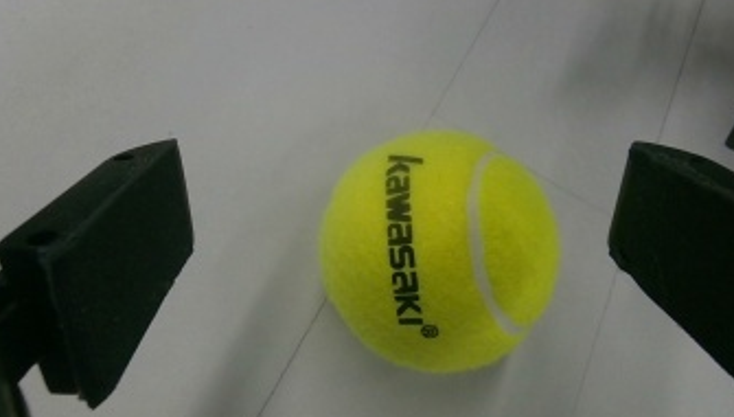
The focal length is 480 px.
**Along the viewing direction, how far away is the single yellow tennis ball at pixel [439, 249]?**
4.1 inches

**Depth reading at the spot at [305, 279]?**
6.3 inches

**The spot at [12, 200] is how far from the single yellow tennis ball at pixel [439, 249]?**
5.4 inches

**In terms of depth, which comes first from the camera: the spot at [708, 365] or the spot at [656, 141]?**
the spot at [708, 365]

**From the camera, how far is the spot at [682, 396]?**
6.6 inches

